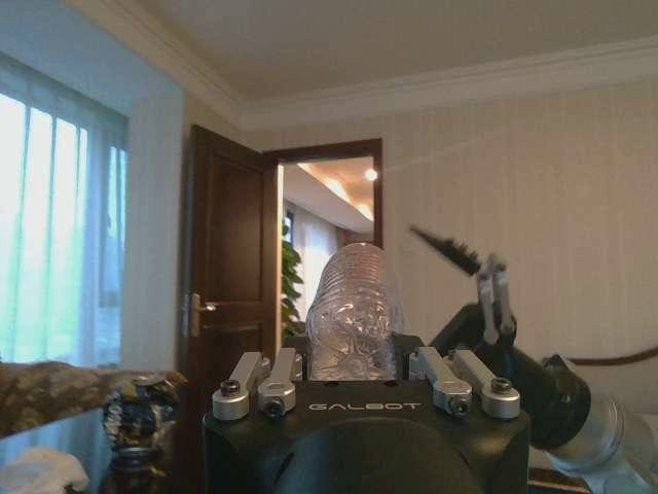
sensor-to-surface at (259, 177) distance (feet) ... 9.3
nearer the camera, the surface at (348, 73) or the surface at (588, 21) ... surface at (588, 21)
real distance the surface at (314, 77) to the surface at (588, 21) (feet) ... 5.0
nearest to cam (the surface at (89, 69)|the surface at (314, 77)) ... surface at (89, 69)
